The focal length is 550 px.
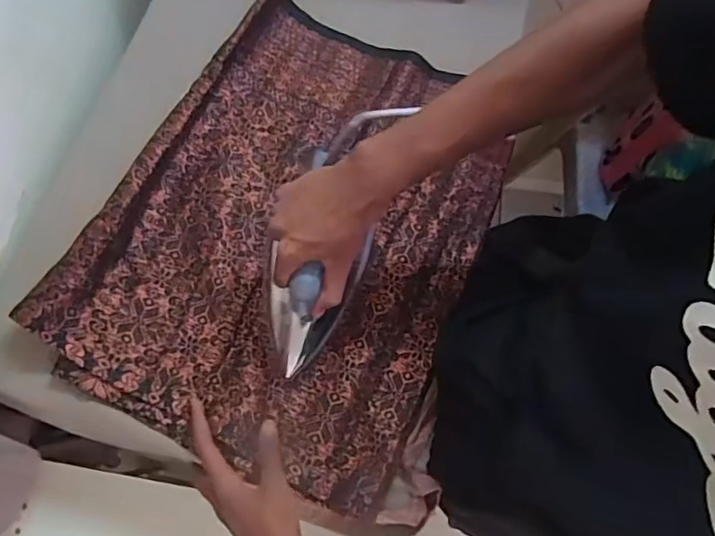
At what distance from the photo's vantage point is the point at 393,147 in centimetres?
45.3

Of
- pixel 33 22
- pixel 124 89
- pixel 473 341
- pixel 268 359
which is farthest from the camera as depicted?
pixel 124 89

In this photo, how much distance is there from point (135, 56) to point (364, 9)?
1.242 ft

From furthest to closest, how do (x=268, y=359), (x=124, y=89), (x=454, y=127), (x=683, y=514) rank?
(x=124, y=89) → (x=268, y=359) → (x=454, y=127) → (x=683, y=514)

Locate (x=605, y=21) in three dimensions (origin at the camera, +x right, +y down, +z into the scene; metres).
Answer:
(0.169, -0.170, 0.397)

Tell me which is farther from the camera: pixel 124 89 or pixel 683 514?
pixel 124 89

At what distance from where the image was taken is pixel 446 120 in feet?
1.433

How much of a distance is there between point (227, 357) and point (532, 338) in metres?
0.290

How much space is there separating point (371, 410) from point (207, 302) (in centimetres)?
19.9

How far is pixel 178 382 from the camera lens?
1.762ft

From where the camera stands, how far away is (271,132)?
0.642 meters

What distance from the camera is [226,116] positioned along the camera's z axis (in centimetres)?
63.4

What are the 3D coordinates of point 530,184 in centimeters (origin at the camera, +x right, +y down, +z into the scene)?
(48.0, -23.8, 161.1)

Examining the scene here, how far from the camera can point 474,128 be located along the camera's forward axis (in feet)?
1.424

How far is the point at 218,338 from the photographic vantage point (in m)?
0.553

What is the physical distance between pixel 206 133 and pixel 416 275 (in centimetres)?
29.2

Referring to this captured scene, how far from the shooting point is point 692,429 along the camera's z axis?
28.7 cm

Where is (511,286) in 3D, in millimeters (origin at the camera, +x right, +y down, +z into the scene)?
(131, 16, 497)

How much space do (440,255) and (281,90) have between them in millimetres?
280

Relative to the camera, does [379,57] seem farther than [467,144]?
Yes

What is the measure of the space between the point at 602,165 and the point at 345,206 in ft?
2.726

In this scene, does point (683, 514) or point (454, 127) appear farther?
point (454, 127)

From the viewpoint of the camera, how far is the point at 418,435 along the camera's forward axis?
1.801 ft
